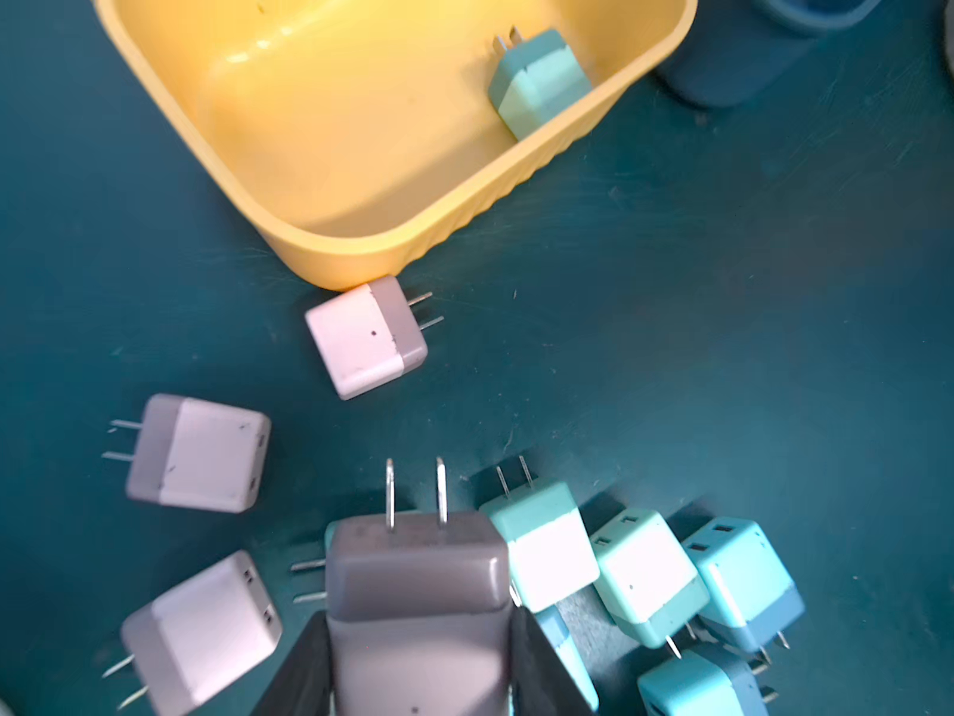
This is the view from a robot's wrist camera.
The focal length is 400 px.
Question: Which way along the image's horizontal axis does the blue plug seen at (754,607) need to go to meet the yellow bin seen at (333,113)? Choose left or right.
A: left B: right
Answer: A

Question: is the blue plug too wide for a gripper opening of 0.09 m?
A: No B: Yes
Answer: A

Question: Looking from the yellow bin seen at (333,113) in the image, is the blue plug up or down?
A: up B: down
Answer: B

